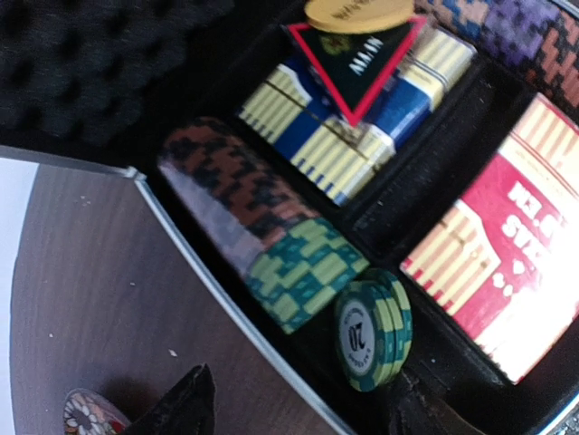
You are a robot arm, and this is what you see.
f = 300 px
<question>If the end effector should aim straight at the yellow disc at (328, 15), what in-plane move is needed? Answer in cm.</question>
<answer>1.1 centimeters right, 12.2 centimeters up</answer>
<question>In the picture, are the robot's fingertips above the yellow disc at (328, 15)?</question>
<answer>no</answer>
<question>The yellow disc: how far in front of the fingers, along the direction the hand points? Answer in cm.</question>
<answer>approximately 6.7 centimeters</answer>
